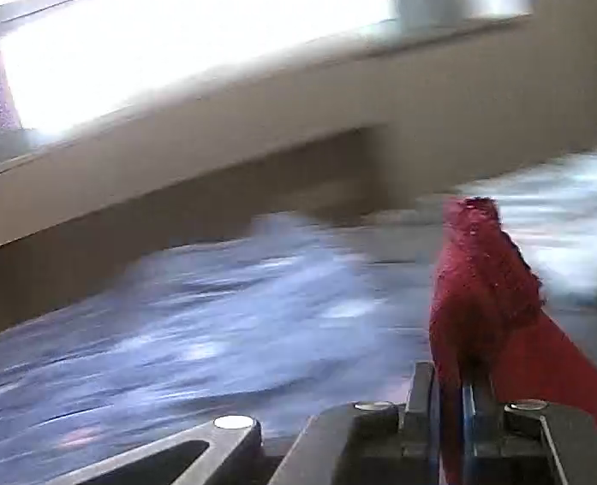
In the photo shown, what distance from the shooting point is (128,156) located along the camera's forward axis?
5.462ft

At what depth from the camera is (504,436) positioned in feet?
0.309

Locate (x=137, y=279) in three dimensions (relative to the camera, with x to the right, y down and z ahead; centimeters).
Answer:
(-30.3, 6.8, 116.8)

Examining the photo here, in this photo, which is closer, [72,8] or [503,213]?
[503,213]

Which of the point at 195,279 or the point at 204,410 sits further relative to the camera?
the point at 195,279

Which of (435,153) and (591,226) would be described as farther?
(435,153)

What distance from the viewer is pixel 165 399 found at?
67.6cm

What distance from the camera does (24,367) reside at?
0.972 metres

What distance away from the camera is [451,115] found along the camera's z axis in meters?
1.736

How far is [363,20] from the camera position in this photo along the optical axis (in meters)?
2.160

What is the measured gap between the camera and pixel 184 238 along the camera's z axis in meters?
1.858

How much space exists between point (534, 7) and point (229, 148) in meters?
0.964

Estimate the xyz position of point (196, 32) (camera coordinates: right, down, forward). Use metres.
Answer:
(-0.384, -0.729, 2.161)

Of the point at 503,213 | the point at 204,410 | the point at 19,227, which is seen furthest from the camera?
the point at 19,227

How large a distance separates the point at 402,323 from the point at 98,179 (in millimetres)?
1233

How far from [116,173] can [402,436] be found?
5.475 ft

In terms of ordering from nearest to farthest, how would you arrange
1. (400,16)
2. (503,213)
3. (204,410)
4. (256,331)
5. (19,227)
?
(204,410), (256,331), (503,213), (19,227), (400,16)

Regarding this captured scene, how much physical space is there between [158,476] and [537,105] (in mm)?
1871

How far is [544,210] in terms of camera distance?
903 mm

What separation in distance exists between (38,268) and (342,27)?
51.21 inches

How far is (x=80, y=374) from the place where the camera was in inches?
33.80

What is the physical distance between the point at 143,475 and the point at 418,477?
4.2cm

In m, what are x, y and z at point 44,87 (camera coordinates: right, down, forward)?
(-0.940, -0.535, 2.140)
